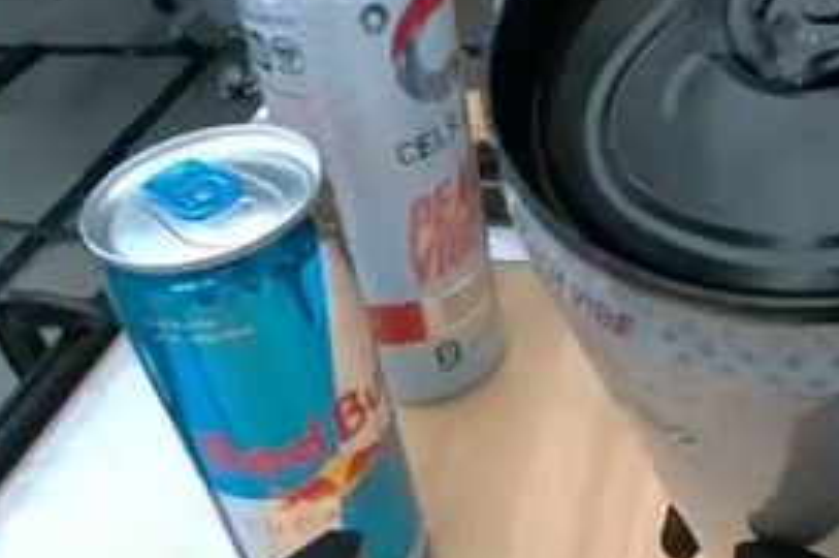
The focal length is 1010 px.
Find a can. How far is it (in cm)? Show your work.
Pixel: (212, 218)
Opposite edges: (167, 413), (372, 353)
Apparent span = √((372 − 167)² + (413 − 353)²) = 214 px
True span ≈ 4.7 cm
Depth = focal length × true span / apparent span = 1010 × 4.7 / 214 = 22.2 cm
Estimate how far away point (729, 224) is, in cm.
8.0
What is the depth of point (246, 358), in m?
0.21
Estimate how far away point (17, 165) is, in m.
2.64
